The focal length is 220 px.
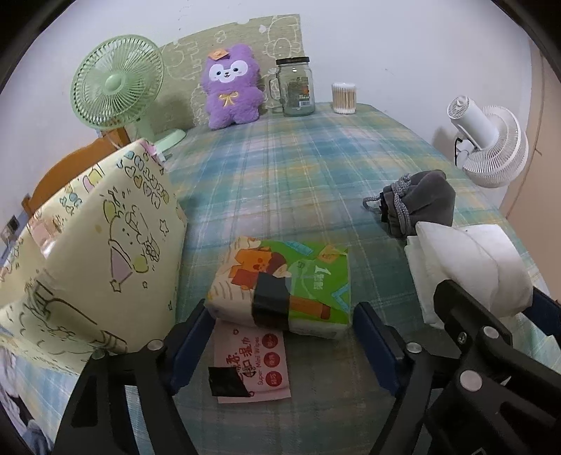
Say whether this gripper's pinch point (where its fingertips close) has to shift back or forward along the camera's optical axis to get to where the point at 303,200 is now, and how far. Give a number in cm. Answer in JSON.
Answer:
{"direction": "forward", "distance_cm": 7.0}

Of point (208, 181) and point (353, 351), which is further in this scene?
point (208, 181)

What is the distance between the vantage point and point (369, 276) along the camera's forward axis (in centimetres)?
13.7

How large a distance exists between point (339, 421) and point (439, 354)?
0.07 m

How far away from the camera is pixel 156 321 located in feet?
0.33

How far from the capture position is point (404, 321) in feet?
0.36

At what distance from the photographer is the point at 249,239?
5.03 inches

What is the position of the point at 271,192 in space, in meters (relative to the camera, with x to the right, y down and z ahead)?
(-0.011, -0.054, 0.217)

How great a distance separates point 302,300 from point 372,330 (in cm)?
3.6

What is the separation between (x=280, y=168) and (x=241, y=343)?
0.673 ft

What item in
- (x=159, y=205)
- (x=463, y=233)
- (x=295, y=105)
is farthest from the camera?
(x=295, y=105)

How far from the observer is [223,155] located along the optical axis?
1.020 ft

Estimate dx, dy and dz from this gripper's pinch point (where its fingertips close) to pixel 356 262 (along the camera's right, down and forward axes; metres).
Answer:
(0.052, -0.023, 0.016)

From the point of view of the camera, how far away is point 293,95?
0.38 m

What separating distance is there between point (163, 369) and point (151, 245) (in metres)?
0.08

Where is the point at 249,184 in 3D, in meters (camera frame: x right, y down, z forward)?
(-0.038, -0.069, 0.235)

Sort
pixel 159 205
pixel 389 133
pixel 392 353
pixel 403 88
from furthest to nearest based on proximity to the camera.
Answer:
pixel 403 88, pixel 389 133, pixel 159 205, pixel 392 353

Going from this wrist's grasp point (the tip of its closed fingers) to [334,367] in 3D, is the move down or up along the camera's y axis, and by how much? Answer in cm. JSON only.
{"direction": "down", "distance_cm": 3.2}

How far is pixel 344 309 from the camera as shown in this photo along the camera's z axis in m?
0.10

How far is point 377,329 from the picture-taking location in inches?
3.23

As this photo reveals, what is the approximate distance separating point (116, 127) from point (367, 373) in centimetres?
55.3

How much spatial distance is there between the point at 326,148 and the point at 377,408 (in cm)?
29.4

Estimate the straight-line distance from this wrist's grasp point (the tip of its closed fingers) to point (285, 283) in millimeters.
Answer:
29

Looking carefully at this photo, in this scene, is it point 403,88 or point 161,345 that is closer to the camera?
point 161,345

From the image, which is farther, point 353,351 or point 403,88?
point 403,88

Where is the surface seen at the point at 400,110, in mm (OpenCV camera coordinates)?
(356, -408, 487)

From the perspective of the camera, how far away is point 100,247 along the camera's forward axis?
0.225 ft
